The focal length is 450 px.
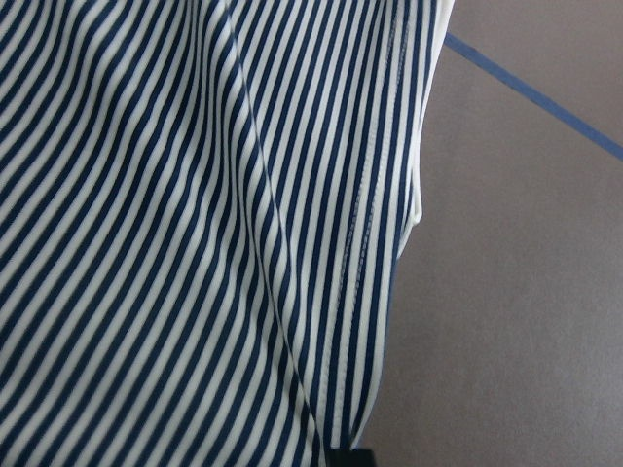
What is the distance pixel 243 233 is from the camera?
0.185m

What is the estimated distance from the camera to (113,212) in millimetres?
176

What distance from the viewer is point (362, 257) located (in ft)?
0.649

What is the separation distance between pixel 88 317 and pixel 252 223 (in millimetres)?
70

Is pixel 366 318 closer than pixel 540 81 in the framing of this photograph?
Yes

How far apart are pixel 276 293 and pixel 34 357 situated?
88 mm

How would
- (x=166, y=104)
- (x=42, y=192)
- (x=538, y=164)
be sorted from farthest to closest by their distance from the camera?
(x=538, y=164) → (x=166, y=104) → (x=42, y=192)

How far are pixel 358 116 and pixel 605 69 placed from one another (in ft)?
0.715

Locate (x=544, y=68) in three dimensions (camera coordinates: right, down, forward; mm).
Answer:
(152, -107, 294)

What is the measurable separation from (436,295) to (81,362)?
15.8 cm

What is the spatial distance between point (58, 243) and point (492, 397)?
204 mm

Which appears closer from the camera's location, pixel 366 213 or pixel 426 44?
pixel 366 213

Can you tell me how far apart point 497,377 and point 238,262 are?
0.142m

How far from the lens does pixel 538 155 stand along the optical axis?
273 millimetres

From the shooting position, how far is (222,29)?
19.8 centimetres

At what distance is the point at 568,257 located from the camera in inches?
10.23

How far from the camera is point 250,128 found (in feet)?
0.631

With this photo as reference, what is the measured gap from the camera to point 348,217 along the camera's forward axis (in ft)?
0.666

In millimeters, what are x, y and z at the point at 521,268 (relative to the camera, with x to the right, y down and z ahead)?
(114, 20, 246)

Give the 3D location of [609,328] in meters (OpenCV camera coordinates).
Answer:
(0.170, 0.055, 0.257)

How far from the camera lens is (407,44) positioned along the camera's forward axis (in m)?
0.237

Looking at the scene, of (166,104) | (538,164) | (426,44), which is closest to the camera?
(166,104)

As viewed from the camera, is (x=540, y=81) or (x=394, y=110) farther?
(x=540, y=81)
